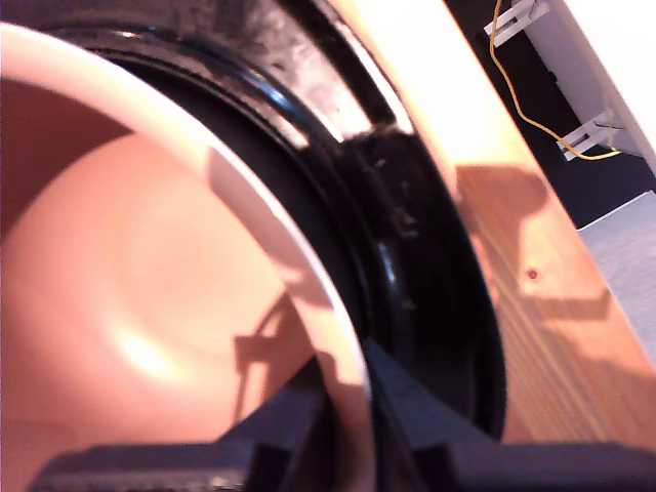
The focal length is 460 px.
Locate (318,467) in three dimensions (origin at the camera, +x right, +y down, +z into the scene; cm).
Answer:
(-0.3, 4.6, 9.6)

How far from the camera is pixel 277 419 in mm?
88

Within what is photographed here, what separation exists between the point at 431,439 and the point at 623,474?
32 millimetres

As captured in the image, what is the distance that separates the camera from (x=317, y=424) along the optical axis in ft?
0.30

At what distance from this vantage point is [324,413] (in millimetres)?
98

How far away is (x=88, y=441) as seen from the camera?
159mm

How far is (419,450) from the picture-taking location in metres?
0.07

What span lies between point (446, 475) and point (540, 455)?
11mm

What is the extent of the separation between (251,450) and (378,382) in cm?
4.9

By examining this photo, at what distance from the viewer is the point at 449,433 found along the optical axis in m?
0.08

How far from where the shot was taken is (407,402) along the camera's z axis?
3.64 inches

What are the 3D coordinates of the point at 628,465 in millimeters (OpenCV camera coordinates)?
(34, 25, 53)

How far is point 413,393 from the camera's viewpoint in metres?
0.10
